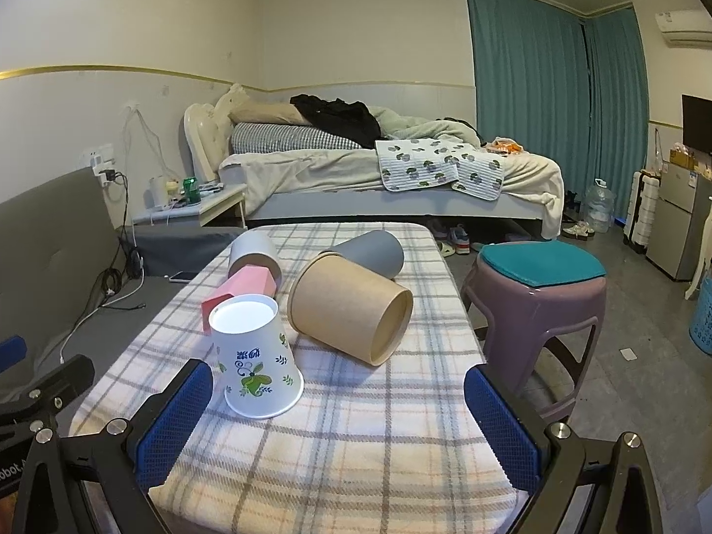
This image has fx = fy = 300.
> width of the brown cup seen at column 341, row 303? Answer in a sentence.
My estimate is 7.5cm.
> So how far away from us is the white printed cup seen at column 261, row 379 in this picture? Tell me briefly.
20.9cm, roughly.
